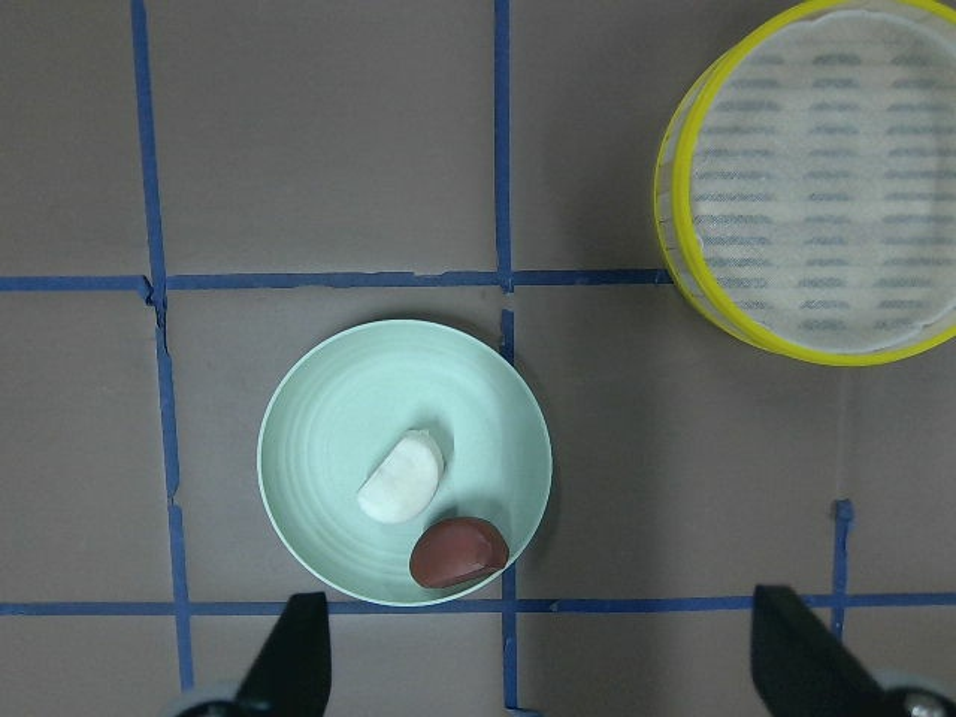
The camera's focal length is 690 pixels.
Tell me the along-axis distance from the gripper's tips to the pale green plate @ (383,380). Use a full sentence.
Only counting the approach direction, the pale green plate @ (383,380) is forward of the fingertip plane by 32.7 cm.
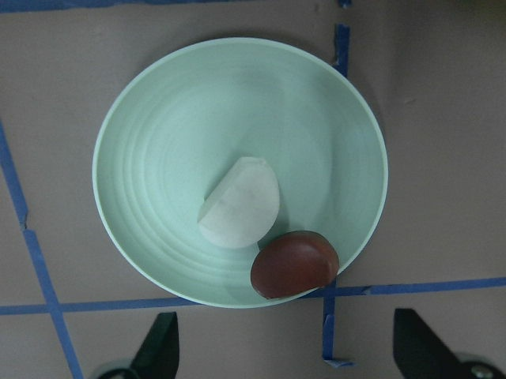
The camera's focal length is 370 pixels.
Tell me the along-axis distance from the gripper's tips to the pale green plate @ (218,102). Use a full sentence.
Only counting the approach direction, the pale green plate @ (218,102) is forward of the fingertip plane by 9.9 cm.
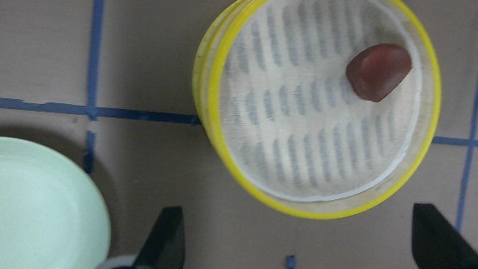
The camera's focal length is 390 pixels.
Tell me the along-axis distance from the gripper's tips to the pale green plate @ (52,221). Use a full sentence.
Only counting the approach direction, the pale green plate @ (52,221) is forward of the fingertip plane by 22.6 cm.
